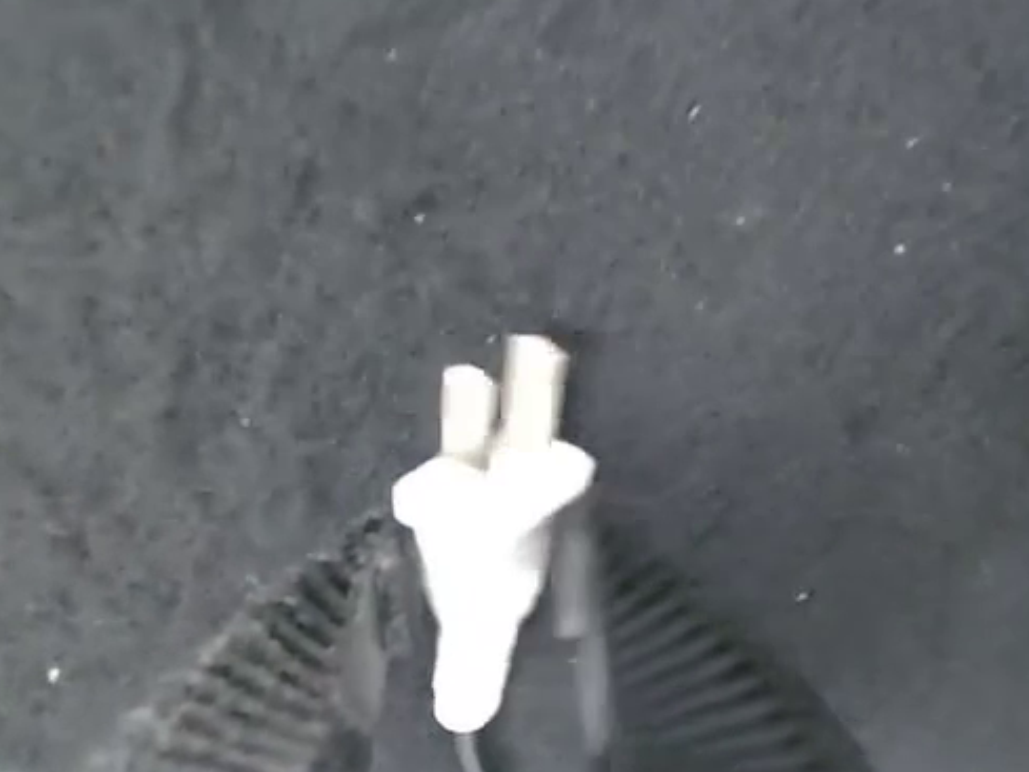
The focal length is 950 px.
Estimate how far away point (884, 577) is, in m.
0.129
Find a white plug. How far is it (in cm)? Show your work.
Position in the image: (478, 503)
Edges: (394, 492), (548, 555)
Span in the image = √((548 - 394)² + (555 - 492)²) = 166 px
Physical span ≈ 2.1 cm
Distance from the camera = focal length · physical span / span in the image = 950 · 2.1 / 166 = 12.0 cm
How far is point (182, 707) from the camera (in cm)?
8.9
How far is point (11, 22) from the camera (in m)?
0.104
